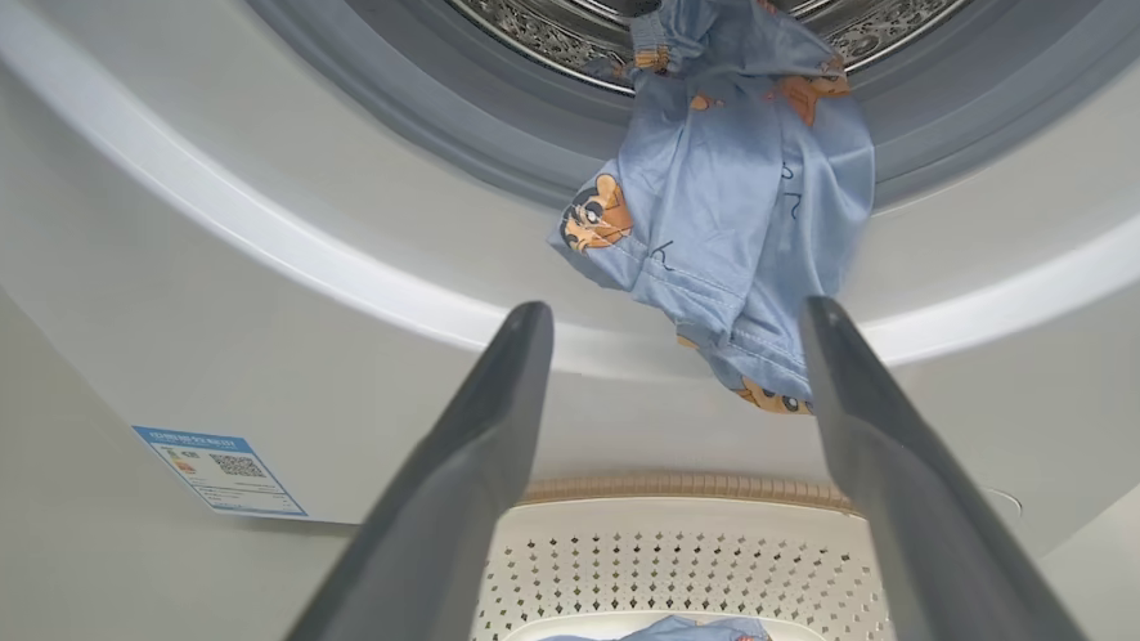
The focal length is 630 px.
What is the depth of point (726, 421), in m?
0.318
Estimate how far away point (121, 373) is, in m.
0.302
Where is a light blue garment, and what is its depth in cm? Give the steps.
Position in the image: (712, 223)
Opposite edges: (623, 145), (858, 234)
Apparent size = sqrt((858 - 623)^2 + (234 - 145)^2) = 251 px
Real size: about 10.1 cm
Depth = focal length * real size / apparent size = 630 * 10.1 / 251 = 25.4 cm
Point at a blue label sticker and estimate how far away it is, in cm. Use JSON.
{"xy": [215, 461], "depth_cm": 34.9}
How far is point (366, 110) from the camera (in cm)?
21.9
